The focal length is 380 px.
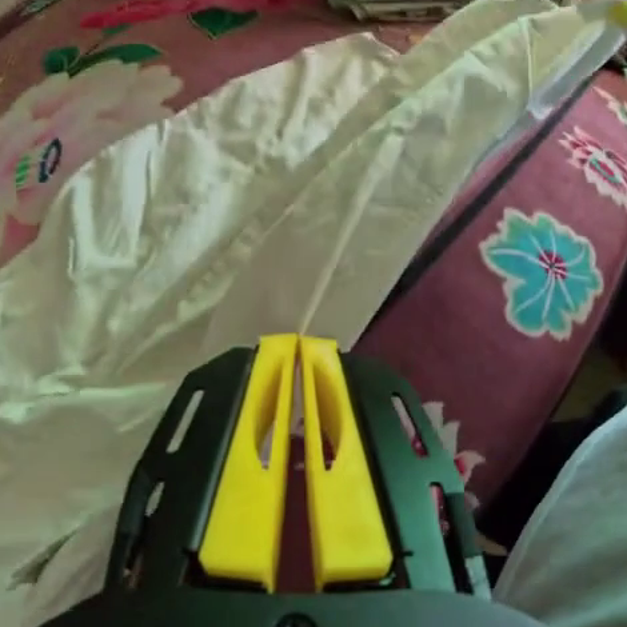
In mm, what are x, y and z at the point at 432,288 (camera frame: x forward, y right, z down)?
(373, 121, -26)

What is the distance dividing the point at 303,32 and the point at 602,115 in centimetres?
58.1

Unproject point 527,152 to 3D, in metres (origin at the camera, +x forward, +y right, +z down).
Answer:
(0.465, 0.304, -0.232)

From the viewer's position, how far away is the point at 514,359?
35.0cm

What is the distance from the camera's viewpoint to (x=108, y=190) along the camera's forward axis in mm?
434

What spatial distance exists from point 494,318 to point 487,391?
0.08 m

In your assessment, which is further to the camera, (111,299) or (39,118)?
(39,118)

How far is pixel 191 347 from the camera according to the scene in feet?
1.11

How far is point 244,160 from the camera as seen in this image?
444 mm

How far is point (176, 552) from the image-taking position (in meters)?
0.06

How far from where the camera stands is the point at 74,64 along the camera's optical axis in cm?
60.1

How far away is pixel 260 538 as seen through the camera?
0.06 meters

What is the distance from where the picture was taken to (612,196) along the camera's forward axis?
45.7 cm

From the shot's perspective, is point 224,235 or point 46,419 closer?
point 46,419

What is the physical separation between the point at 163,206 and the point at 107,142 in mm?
193

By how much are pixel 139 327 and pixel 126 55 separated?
613mm

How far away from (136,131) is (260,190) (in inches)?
9.69

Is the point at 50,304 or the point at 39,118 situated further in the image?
the point at 39,118

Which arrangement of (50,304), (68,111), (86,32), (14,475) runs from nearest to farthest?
(14,475), (50,304), (68,111), (86,32)

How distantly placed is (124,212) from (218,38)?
448 millimetres

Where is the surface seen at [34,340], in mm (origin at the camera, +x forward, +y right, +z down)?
(344, -307, 25)

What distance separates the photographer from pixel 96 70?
1.899ft

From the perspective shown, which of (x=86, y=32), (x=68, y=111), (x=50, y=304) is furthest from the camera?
(x=86, y=32)
